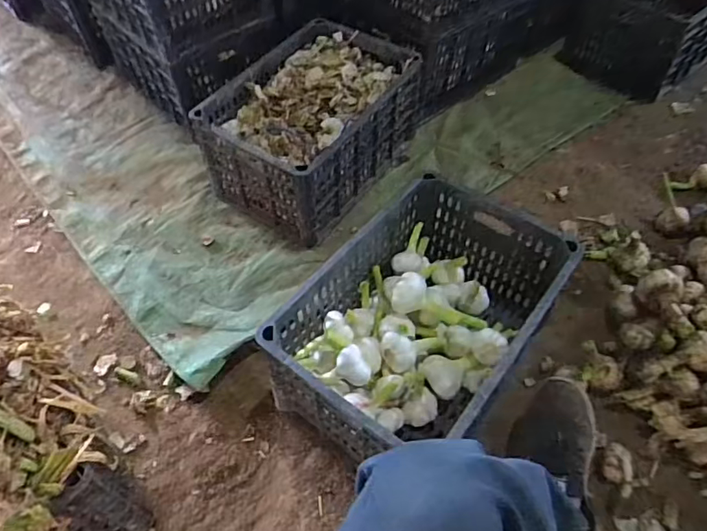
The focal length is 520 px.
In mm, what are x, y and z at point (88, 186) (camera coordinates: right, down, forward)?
(-647, -193, 1249)

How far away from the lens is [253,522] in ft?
2.677

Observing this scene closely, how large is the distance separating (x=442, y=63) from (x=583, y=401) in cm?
89.8

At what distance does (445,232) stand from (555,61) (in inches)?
36.07

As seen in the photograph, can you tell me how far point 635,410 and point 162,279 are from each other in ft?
3.018

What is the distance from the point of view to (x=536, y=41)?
1.579m

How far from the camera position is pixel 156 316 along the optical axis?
3.364 ft

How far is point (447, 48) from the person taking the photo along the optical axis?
1281 millimetres

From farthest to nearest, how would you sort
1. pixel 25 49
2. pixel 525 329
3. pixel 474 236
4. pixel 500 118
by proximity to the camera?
pixel 25 49, pixel 500 118, pixel 474 236, pixel 525 329

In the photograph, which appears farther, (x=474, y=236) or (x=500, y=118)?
(x=500, y=118)

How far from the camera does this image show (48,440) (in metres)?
0.638

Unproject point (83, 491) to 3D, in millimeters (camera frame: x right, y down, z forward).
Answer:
(-323, 270, 622)

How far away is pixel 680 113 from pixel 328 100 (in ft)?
3.415

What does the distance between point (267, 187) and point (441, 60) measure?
0.580 metres

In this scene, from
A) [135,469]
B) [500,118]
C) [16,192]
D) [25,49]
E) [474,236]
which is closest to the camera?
[135,469]

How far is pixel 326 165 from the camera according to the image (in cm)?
102.1

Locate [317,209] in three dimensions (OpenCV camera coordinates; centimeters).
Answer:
(-7.5, -11.5, 106.2)

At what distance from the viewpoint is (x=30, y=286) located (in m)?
1.093

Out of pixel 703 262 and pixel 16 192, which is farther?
pixel 16 192

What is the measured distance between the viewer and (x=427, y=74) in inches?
50.44

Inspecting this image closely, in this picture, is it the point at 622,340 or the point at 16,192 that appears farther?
the point at 16,192

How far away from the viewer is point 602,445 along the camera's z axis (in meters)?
0.858

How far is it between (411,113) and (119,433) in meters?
0.960
